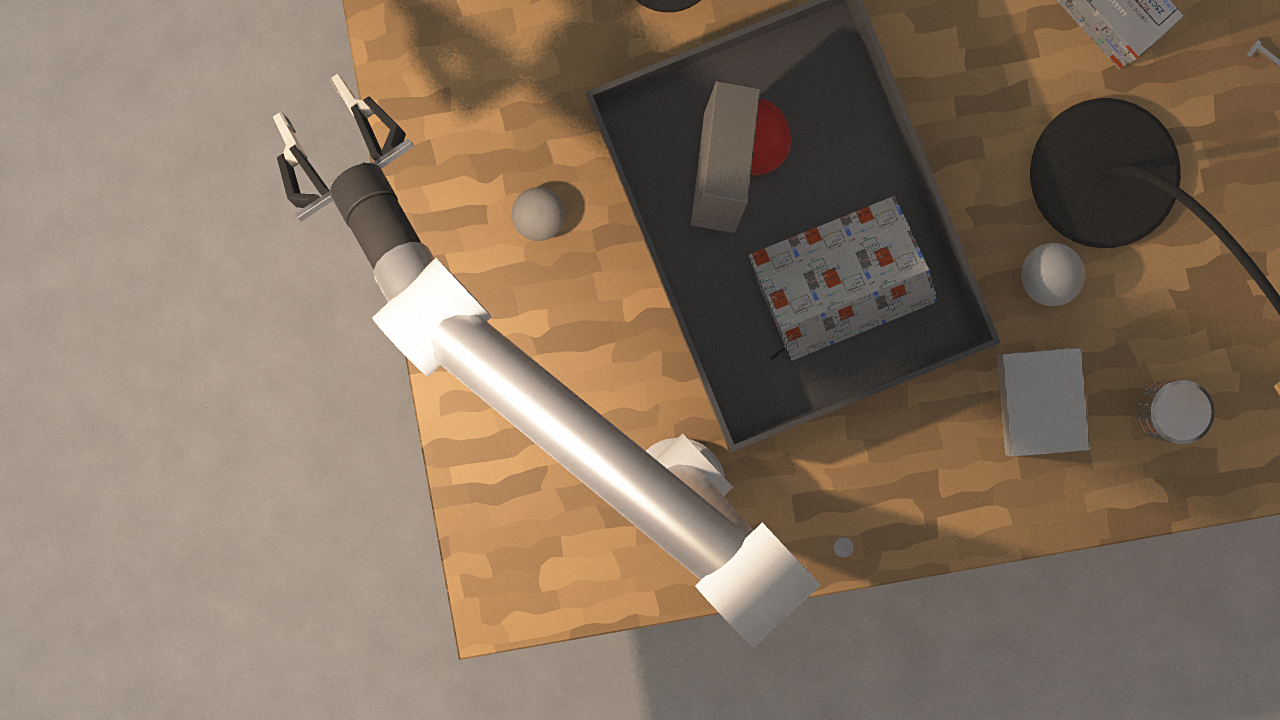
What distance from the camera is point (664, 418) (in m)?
4.069

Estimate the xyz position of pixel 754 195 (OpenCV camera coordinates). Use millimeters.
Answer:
(121, -174, 4066)

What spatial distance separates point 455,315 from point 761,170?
1.782 feet

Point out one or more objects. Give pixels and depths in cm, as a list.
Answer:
- can [1175,411]: 394.6 cm
- block [725,157]: 388.4 cm

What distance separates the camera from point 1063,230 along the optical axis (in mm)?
4052

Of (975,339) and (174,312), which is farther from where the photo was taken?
(174,312)

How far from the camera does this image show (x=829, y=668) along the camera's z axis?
467.4cm

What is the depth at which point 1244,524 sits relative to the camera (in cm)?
467.4

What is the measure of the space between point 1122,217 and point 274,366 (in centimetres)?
115.1

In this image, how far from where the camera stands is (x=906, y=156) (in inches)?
160.06

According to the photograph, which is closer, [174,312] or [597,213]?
[597,213]

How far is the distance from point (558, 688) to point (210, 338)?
0.601 metres

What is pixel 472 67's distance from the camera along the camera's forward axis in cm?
406.9

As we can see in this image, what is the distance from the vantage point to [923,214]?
4066 mm

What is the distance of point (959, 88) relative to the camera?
13.348 feet

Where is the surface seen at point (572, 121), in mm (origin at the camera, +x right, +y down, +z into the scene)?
(-72, -253, 4069)

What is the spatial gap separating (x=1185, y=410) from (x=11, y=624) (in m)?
1.537
